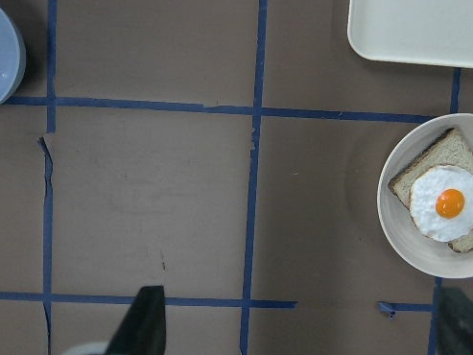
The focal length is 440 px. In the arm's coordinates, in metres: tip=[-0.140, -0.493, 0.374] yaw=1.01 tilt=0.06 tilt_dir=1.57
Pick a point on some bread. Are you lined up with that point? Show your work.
Bread: pixel (448, 150)
Going straight down, the gripper lands at: (257, 162)
Error right in the picture ≈ 0.226 m
Error up in the picture ≈ 0.014 m
Picture right, in the arm's axes = (cos(yaw), sin(yaw)) = (cos(1.01), sin(1.01)) = (0.532, 0.847)
Picture up, in the arm's axes = (-sin(yaw), cos(yaw)) = (-0.847, 0.532)
Move = error right × picture right + error up × picture up = 0.226 × (0.532, 0.847) + 0.014 × (-0.847, 0.532) = (0.108, 0.199) m
Target = tip + move = (-0.140, -0.493) + (0.108, 0.199) = (-0.032, -0.294) m
Distance to move = √(0.108² + 0.199²) = 0.226 m
Lined up (within 0.02 m)? 0.226 ≥ 0.02, so no
